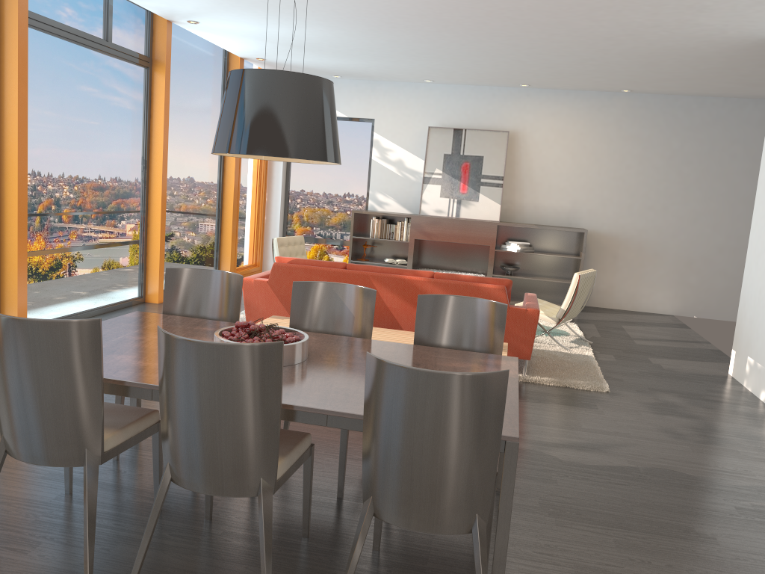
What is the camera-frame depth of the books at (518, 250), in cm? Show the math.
Edges: (499, 250), (534, 249)
Physical size parallel to the image plane ≈ 51.0 cm
Apparent size = √((534 - 499)² + (250 - 249)²) = 35 px
Focal length ≈ 660 px
Depth = focal length × physical size / apparent size = 660 × 51.0 / 35 = 961.7 cm
